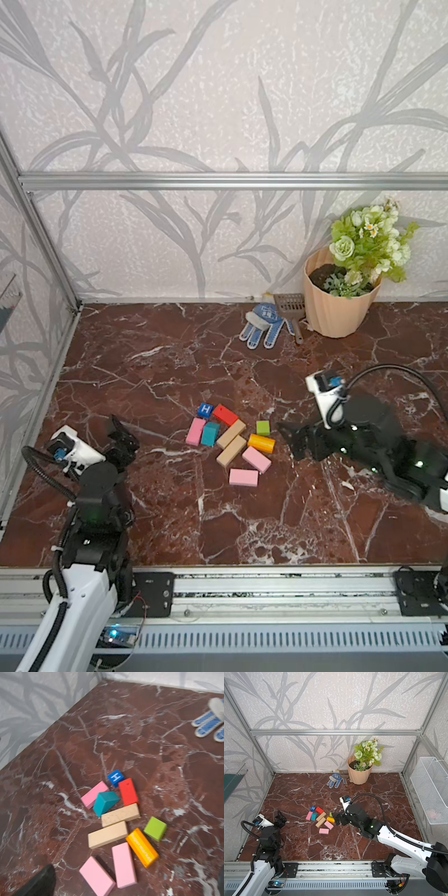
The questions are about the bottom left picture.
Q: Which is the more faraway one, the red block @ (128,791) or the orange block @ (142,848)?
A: The red block, it's more distant.
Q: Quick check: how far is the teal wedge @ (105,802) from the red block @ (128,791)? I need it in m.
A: 0.053 metres
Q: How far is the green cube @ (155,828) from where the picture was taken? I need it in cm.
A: About 28.6 centimetres from the camera.
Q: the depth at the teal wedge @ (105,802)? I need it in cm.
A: Its depth is about 34.1 centimetres.
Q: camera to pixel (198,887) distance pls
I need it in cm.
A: About 23.1 centimetres from the camera.
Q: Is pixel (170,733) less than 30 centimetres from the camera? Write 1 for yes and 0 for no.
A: 0
